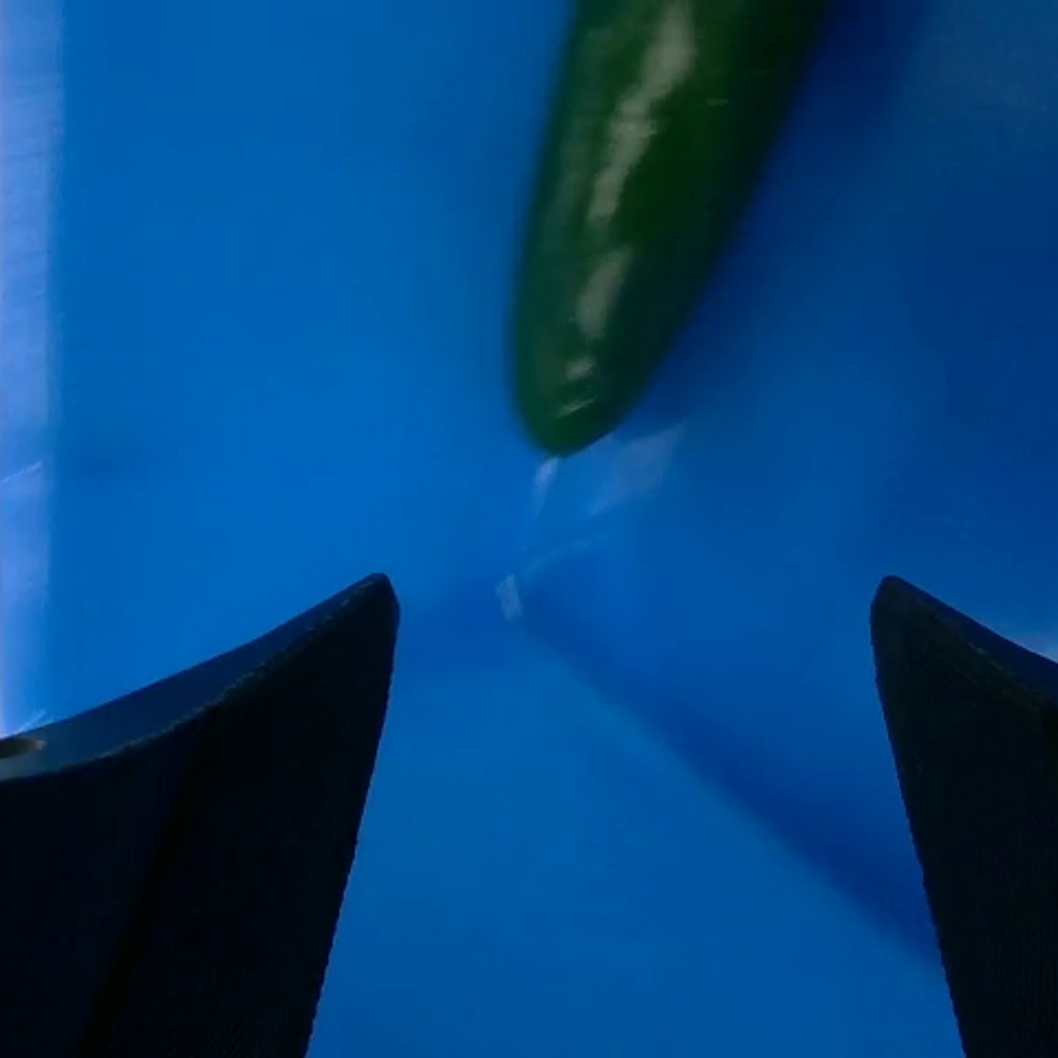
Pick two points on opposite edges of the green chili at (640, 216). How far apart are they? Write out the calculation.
True span ≈ 4.2 cm
Endpoints: (532, 189), (727, 238)
Apparent span = √((727 − 532)² + (238 − 189)²) = 201 px
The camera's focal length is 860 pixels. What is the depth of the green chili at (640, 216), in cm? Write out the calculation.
Depth = focal length × true span ÷ apparent span = 860 × 4.2 ÷ 201 = 18.0 cm
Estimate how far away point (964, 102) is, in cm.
16.4
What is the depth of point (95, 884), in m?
0.069
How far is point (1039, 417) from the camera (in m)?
0.169
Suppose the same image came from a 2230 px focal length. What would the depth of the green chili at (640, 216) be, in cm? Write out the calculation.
Depth = focal length × true span ÷ apparent span = 2230 × 4.2 ÷ 201 = 46.6 cm
